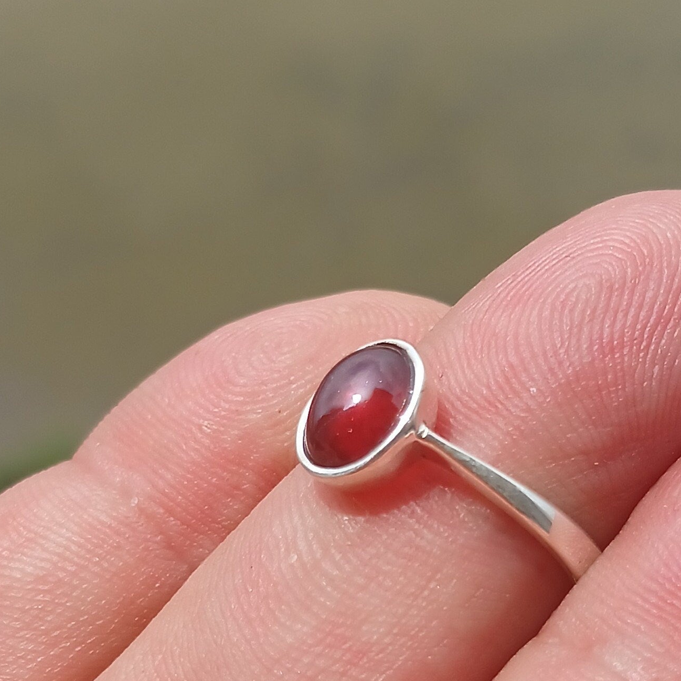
The red gemstone has a depth from the camera of 8.8 centimetres.
The bezel setting lies at roughly 8.6 centimetres from the camera.
The camera is separated from the silver ring by 8.6 centimetres.
